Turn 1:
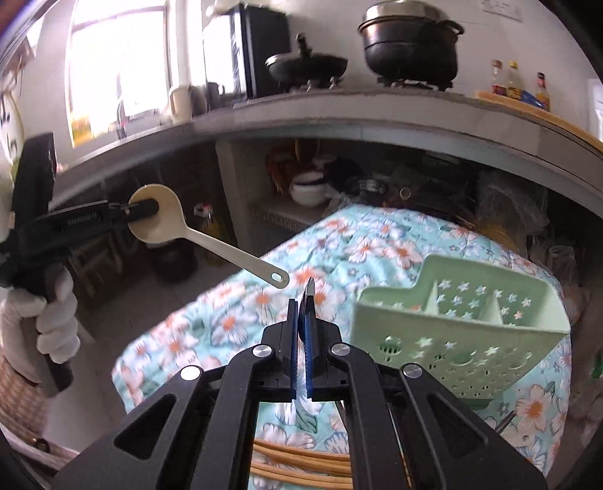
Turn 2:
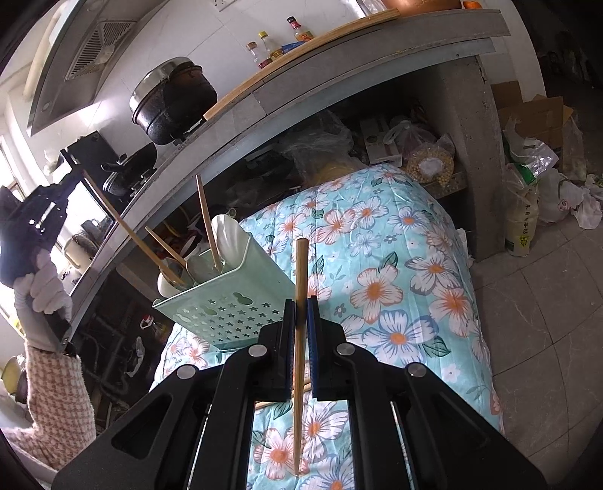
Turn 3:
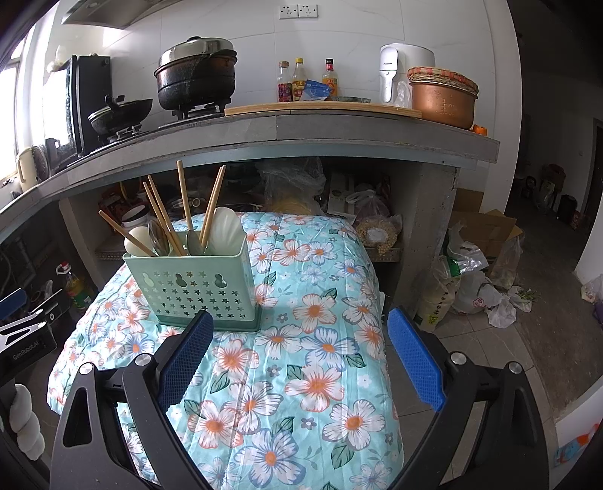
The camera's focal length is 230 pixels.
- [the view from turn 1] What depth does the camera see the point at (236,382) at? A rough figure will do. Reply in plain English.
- Maybe 0.06 m.
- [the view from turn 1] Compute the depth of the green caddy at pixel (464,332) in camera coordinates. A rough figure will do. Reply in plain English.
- The camera is 0.12 m from the green caddy at pixel (464,332).
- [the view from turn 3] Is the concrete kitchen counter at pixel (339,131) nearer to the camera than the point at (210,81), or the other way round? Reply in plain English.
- The concrete kitchen counter at pixel (339,131) sits closer.
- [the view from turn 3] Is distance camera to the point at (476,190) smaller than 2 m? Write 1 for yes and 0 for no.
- 1
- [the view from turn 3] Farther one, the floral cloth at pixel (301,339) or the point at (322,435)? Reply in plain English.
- The floral cloth at pixel (301,339), by depth.
